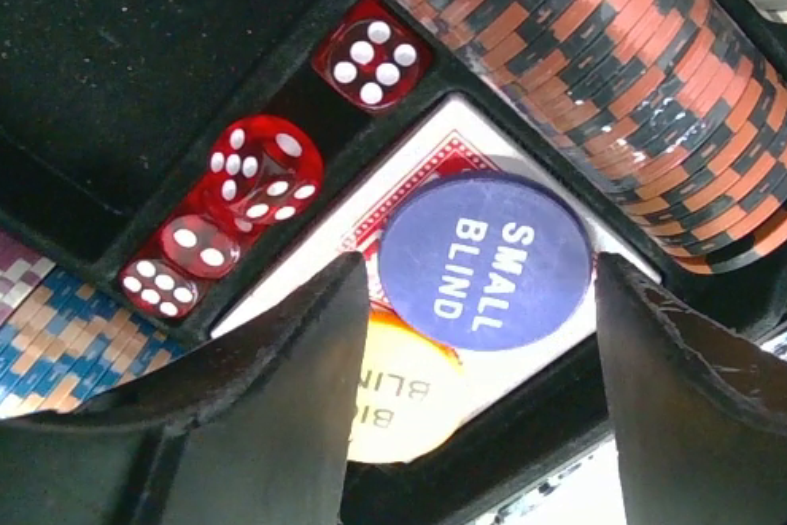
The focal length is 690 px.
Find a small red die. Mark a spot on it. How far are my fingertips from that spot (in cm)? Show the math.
Where the fingertips would meet: pixel (479, 265), depth ≈ 14.9 cm
Small red die: pixel (162, 291), depth ≈ 15.9 cm
Forward = object depth − fingertip depth = 15.9 − 14.9 = 1.0 cm
Right of the fingertips ≈ -7.4 cm
Down from the fingertips ≈ 0.7 cm
Total distance = √(forward² + right² + down²) = √(1.0² + (-7.4)² + 0.7²) = 7.5 cm
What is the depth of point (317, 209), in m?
0.152
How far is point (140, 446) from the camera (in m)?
0.052
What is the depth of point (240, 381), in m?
0.079
